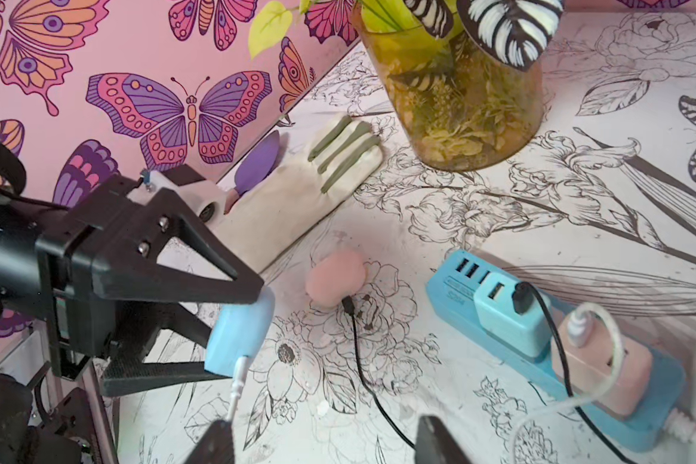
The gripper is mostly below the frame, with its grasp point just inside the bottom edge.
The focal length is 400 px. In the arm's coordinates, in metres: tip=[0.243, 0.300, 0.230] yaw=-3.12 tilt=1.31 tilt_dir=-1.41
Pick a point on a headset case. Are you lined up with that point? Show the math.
Headset case: pixel (242, 332)
Going straight down, the gripper lands: below the image
Offset right in the image ≈ -0.081 m
Offset up in the image ≈ 0.083 m
Image right, in the arm's axes = (cos(yaw), sin(yaw)) = (cos(-3.12), sin(-3.12)) = (-1.000, -0.022)
Image up, in the arm's axes = (-sin(yaw), cos(yaw)) = (0.022, -1.000)
Move = offset right × image right + offset up × image up = -0.081 × (-1.000, -0.022) + 0.083 × (0.022, -1.000) = (0.083, -0.081) m
Goal = tip + move = (0.243, 0.300) + (0.083, -0.081) = (0.326, 0.219) m
Distance to move = √(0.083² + (-0.081)²) = 0.116 m
Lined up (within 0.02 m)? 0.116 ≥ 0.02, so no
